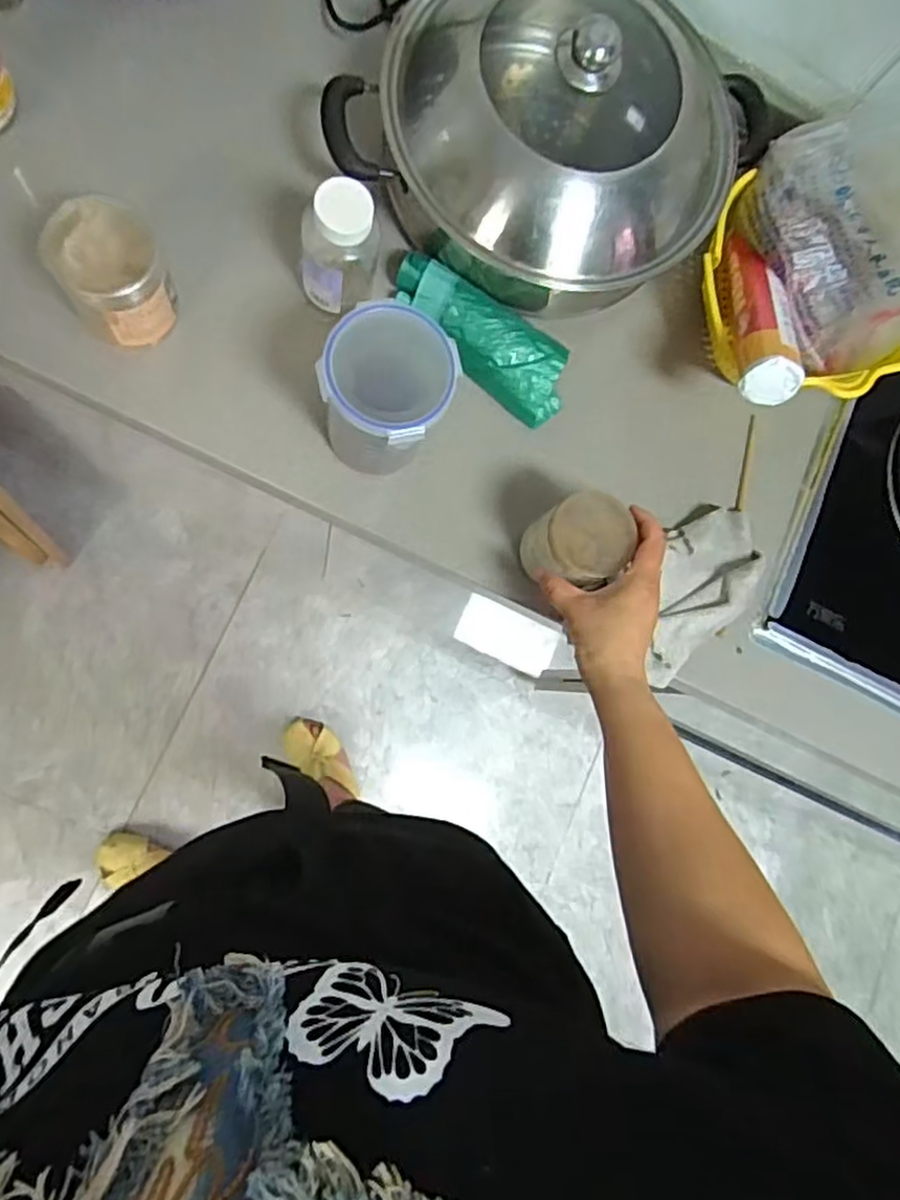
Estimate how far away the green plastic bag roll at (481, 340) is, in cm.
65.8
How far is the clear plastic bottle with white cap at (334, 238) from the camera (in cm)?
59.7
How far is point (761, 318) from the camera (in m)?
0.611
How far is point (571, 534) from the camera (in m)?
0.583
